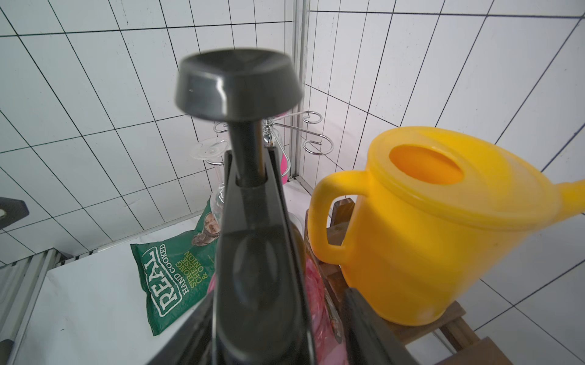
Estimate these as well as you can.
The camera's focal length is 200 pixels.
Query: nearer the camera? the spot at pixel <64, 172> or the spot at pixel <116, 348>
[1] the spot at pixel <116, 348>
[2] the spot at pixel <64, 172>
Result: [1]
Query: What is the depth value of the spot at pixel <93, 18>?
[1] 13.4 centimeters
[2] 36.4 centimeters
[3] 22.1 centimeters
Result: [2]
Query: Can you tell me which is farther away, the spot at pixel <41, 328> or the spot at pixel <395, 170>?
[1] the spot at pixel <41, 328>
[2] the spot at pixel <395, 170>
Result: [1]
